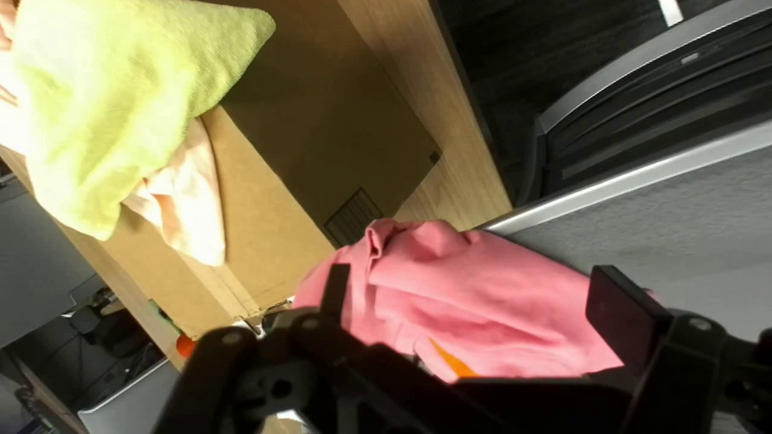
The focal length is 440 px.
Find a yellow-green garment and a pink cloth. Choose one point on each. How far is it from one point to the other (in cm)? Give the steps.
Yellow-green garment: pixel (129, 64), depth ≈ 33.6 cm
Pink cloth: pixel (454, 288), depth ≈ 21.0 cm
Difference in the image plane ≈ 27.3 cm
Depth difference = 33.6 − 21.0 = 12.6 cm
Total distance = √(difference in the image plane² + depth difference²) = √(27.3² + 12.6²) = 30.1 cm
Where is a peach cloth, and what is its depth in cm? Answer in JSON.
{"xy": [175, 198], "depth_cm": 43.6}
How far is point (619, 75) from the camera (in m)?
0.69
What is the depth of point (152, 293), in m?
0.60
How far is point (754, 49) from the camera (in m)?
0.56
